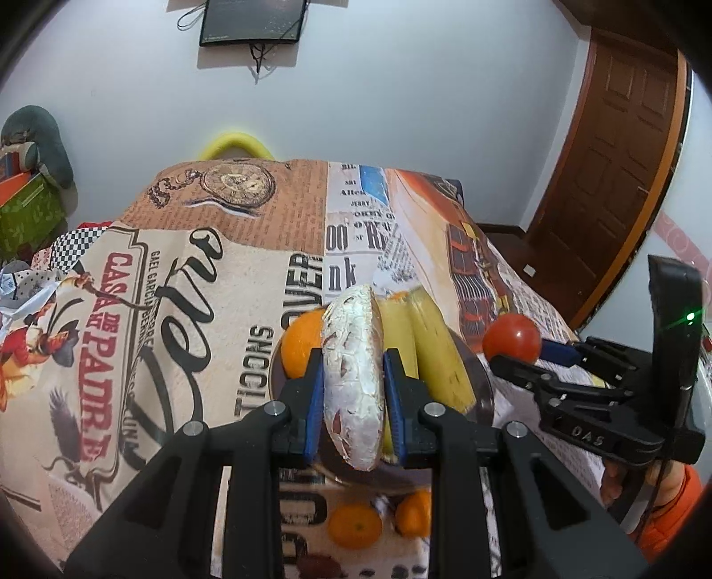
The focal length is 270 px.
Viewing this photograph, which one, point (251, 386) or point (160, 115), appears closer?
point (251, 386)

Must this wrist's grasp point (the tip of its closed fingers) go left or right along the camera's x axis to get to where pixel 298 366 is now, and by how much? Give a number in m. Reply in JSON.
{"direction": "left", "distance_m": 0.040}

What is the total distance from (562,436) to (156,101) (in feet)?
4.555

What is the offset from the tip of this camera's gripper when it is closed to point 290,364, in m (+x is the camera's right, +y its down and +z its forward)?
(-0.046, 0.020, 0.053)

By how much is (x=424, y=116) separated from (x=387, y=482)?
144.2cm

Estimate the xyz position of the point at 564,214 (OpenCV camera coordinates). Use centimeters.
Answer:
(152.7, -53.6, 153.8)

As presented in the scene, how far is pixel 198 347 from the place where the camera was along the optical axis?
21.4 cm

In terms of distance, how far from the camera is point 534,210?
1.794 metres

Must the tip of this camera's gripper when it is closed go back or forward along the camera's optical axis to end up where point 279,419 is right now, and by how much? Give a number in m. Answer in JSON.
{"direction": "back", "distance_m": 0.059}

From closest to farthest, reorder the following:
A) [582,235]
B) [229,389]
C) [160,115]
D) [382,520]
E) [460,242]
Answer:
[382,520]
[229,389]
[460,242]
[160,115]
[582,235]

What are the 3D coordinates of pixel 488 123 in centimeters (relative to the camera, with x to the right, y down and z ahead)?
(76.9, -95.5, 125.5)

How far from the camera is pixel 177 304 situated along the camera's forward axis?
221mm

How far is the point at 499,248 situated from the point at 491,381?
1802 mm

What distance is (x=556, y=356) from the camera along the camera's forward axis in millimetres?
169

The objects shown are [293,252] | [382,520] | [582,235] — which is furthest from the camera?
[582,235]

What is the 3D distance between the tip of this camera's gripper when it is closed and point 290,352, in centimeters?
7.2

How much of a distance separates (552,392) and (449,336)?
0.093 meters

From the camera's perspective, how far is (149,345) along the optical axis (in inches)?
7.04

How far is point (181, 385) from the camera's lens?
18.1 cm

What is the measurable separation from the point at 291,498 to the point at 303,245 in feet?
0.966

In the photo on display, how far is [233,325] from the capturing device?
24.3 centimetres

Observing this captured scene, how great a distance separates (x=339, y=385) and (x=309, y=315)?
0.107m

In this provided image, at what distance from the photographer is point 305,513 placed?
0.135 metres

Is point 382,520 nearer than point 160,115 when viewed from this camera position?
Yes

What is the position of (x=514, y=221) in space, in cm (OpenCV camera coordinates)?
(128.6, -53.6, 192.7)

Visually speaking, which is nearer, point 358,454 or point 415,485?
point 358,454

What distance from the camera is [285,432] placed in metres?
0.070
